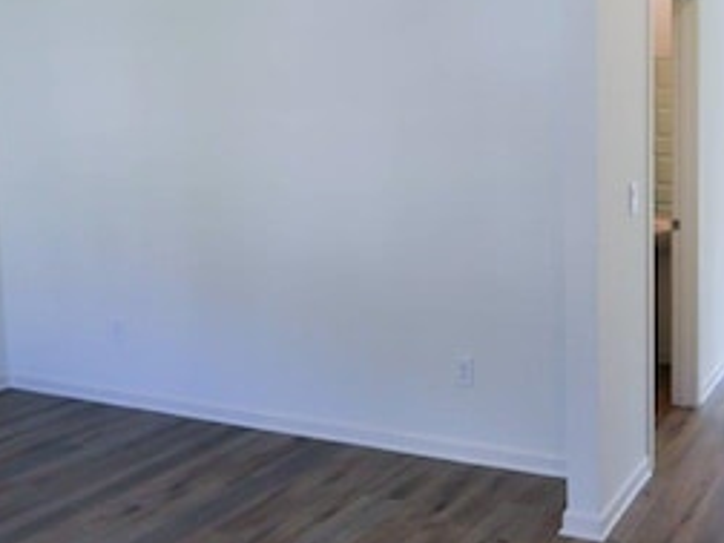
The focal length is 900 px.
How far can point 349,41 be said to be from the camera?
3.89 m

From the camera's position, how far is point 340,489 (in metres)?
3.70

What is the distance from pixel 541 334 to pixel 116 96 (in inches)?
98.2

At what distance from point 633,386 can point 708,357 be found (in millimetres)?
1337

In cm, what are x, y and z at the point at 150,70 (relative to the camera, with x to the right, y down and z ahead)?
(-98, -98, 457)

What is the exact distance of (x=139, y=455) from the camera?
4272 mm

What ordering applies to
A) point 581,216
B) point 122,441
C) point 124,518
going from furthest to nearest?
point 122,441 > point 124,518 > point 581,216

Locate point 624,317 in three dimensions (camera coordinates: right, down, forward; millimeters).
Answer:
(980, 174, 3247)

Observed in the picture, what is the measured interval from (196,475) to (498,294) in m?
1.44

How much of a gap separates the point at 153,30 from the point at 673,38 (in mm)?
2495

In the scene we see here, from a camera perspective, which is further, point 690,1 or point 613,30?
point 690,1

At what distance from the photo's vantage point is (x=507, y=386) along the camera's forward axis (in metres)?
3.72

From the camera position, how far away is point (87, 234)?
4987mm

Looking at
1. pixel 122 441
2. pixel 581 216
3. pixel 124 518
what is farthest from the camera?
pixel 122 441

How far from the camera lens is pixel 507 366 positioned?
12.1ft

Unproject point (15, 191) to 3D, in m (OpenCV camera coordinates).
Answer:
(-1.80, -0.45, 5.27)

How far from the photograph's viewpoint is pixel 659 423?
416 cm

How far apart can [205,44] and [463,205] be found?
1.52 m

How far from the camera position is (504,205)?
11.8ft

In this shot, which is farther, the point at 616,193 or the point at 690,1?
the point at 690,1

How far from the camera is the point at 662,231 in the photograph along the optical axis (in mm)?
4533

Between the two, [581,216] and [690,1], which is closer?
[581,216]

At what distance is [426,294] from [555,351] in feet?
2.04
